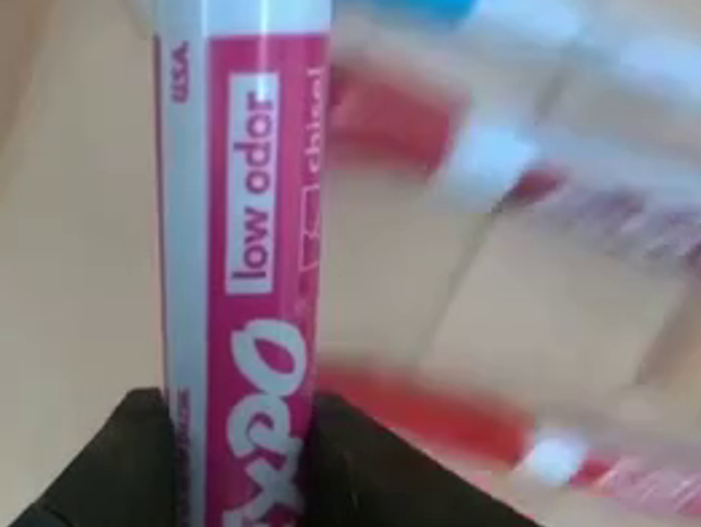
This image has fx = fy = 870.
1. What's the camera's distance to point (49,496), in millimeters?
72mm, roughly.
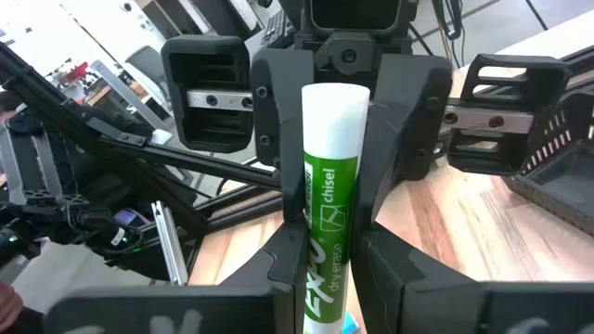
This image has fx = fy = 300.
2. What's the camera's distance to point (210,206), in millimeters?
559mm, roughly.
